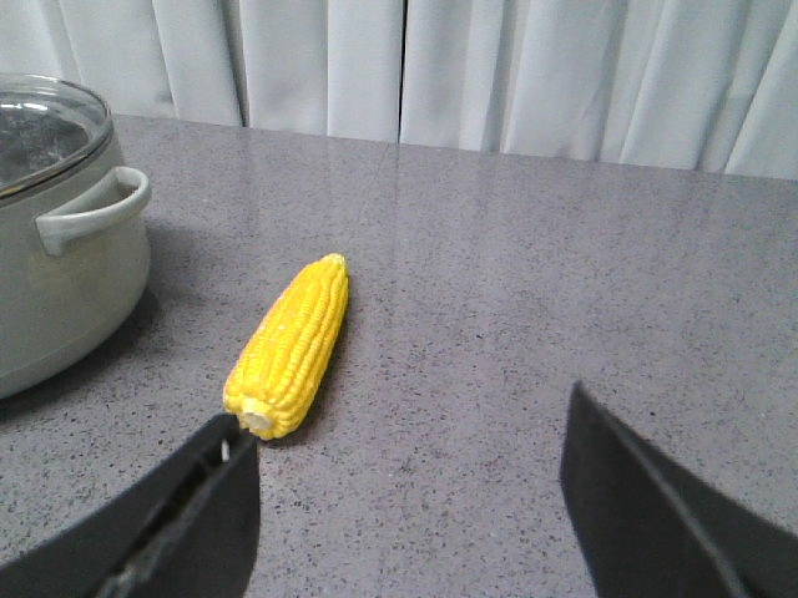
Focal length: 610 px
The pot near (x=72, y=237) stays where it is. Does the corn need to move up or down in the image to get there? Up.
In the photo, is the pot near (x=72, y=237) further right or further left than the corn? Left.
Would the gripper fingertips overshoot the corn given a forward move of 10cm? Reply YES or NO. NO.
